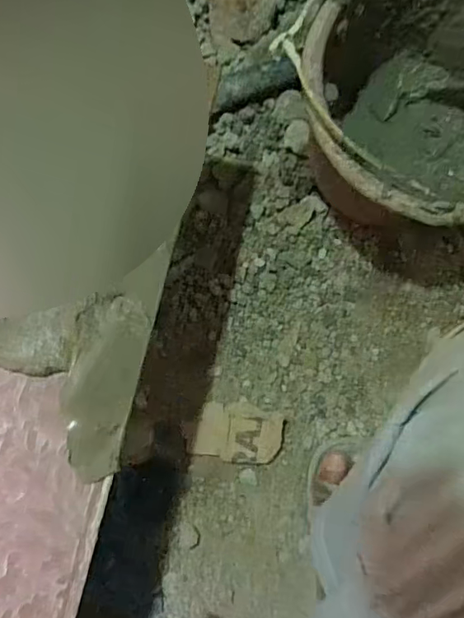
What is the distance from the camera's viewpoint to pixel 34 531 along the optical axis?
1.207 ft

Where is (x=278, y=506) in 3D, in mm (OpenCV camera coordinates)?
(54, 230, 585)

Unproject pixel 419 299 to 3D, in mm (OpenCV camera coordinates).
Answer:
(233, -10, 650)

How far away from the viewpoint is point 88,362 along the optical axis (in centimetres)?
39.1

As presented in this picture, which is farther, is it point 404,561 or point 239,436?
point 239,436

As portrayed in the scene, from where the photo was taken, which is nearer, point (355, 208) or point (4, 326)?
point (4, 326)

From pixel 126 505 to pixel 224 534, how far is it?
0.117 meters

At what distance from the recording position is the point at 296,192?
631 mm

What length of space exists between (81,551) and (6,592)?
5.8 cm

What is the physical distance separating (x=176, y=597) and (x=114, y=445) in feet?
0.911

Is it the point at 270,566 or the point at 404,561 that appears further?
the point at 270,566

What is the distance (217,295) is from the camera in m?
0.617

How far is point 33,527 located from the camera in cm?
36.8

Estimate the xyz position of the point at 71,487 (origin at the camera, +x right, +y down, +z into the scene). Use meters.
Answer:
(-0.119, 0.132, 0.376)

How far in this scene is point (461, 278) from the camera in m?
0.653

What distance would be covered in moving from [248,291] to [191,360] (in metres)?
0.106

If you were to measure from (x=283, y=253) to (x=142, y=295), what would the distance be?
0.261 metres

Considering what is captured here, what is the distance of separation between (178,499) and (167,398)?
0.116m

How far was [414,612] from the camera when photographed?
25.5 centimetres

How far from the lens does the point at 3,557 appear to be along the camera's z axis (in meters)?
0.363

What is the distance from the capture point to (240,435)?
0.584 m

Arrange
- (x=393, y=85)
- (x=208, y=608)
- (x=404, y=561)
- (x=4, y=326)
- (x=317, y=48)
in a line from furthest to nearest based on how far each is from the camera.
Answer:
(x=393, y=85)
(x=208, y=608)
(x=317, y=48)
(x=4, y=326)
(x=404, y=561)

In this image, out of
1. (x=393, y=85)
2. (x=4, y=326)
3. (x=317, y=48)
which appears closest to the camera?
(x=4, y=326)
